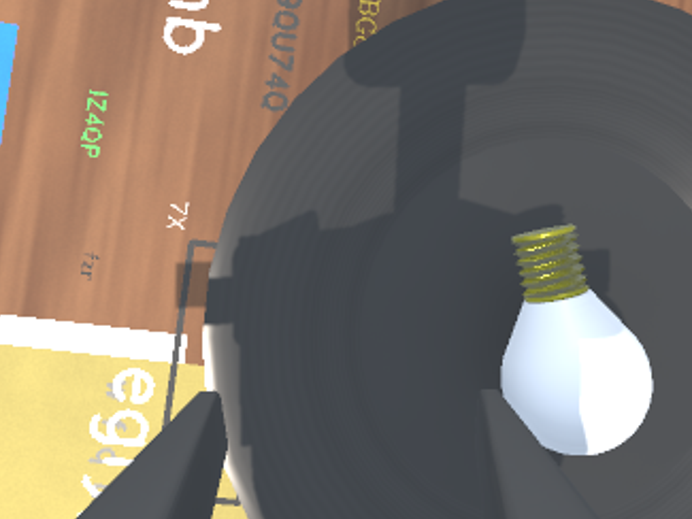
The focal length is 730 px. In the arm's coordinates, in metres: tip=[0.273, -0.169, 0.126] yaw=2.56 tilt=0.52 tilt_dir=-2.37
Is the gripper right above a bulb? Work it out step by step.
Bulb: pixel (571, 354)
Where the gripper would land: (326, 323)
Error right in the picture ≈ 0.056 m
Error up in the picture ≈ -0.005 m
Picture right, in the arm's axes = (cos(yaw), sin(yaw)) = (cos(2.56), sin(2.56)) = (-0.836, 0.549)
Picture up, in the arm's axes = (-sin(yaw), cos(yaw)) = (-0.549, -0.836)
Move = error right × picture right + error up × picture up = 0.056 × (-0.836, 0.549) + (-0.005) × (-0.549, -0.836) = (-0.044, 0.035) m
Goal = tip + move = (0.273, -0.169) + (-0.044, 0.035) = (0.229, -0.134) m
Length of the move = √((-0.044)² + 0.035²) = 0.056 m
Lined up (within 0.02 m)? 0.056 ≥ 0.02, so no
